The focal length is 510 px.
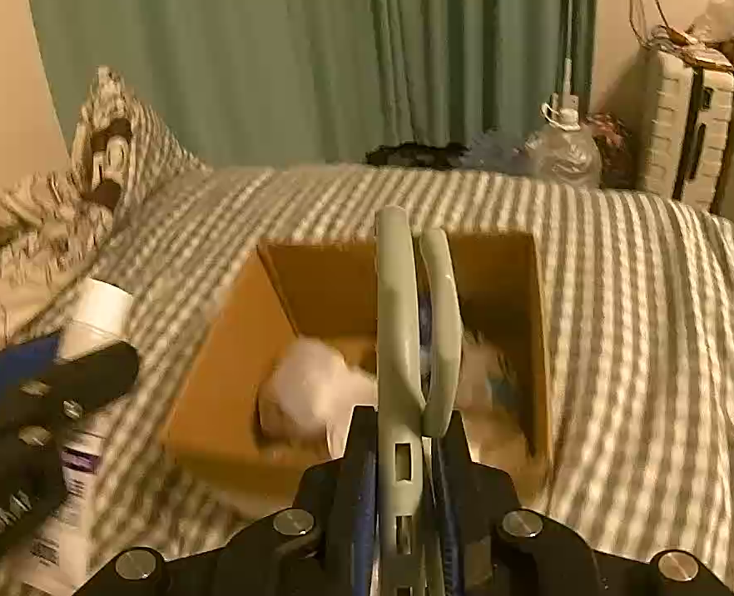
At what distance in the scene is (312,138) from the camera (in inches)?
66.47

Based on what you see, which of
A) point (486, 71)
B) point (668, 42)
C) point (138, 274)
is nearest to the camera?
point (138, 274)

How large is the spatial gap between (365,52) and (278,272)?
1.890 meters

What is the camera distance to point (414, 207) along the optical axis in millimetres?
582

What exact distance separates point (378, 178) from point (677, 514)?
20.41 inches

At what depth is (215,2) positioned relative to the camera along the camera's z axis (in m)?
1.089

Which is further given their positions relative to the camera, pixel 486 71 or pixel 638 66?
pixel 486 71

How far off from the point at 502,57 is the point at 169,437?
2.100 metres

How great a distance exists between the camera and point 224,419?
34.4 cm

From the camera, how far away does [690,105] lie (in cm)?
134.9

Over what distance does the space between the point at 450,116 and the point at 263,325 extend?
2033 millimetres

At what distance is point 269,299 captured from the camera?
0.419m

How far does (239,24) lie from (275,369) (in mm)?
1134

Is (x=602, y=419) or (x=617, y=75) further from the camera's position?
(x=617, y=75)

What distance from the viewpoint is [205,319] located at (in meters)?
0.488

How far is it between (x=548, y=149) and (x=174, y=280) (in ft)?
4.159

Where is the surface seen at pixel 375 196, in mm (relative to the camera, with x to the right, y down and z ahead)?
(10, -123, 610)

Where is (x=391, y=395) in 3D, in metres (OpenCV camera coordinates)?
(0.005, 0.021, 0.110)

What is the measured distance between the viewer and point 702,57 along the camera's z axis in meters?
1.284

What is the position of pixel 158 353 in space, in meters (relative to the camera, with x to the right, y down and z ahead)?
(-0.199, 0.053, 0.459)

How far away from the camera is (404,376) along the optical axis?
11.2cm

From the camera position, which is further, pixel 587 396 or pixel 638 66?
pixel 638 66

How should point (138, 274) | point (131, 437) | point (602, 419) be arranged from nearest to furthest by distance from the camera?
point (602, 419), point (131, 437), point (138, 274)
